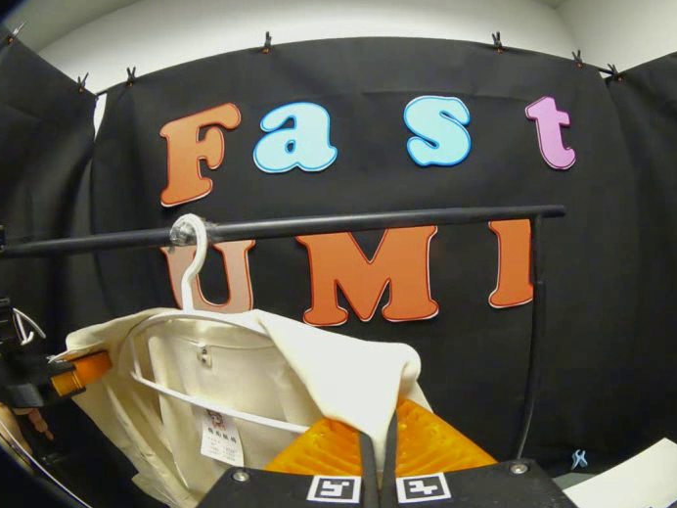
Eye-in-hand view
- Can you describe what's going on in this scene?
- A gripper with orange fingers is holding part of a cream-coloured garment that is on a white hanger, near a black rail. Another gripper with an orange tip is at the left. Behind them is a black cloth backdrop with large colourful letters on it.
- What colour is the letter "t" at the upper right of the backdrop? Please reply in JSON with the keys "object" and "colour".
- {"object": "letter t", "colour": "pinkish purple"}
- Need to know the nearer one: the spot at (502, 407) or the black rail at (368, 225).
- That would be the black rail at (368, 225).
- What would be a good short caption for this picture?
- Gripper handling a garment on a hanger
